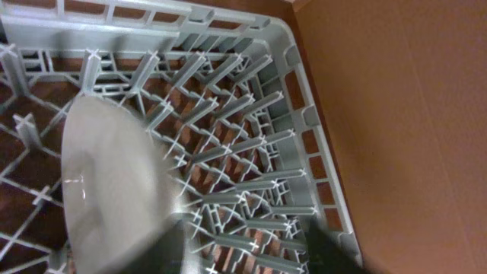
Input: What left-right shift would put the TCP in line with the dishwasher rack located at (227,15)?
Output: 0.019 m left
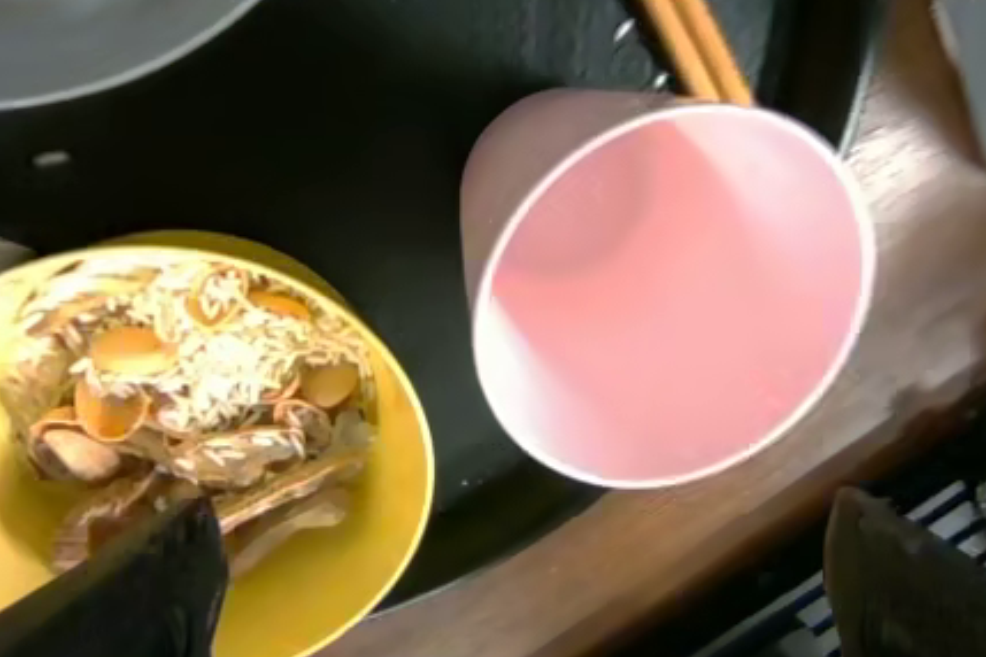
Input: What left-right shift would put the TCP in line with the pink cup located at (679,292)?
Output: 0.038 m right
